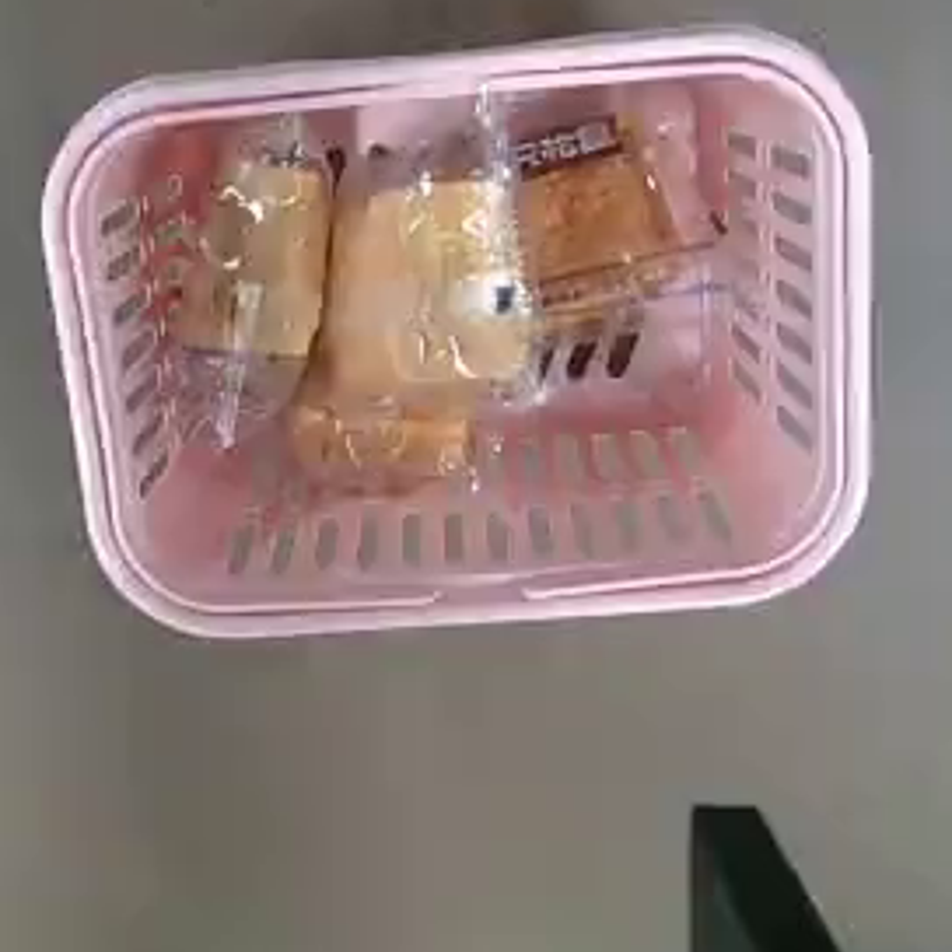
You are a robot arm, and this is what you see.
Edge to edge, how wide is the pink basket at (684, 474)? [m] 0.265 m
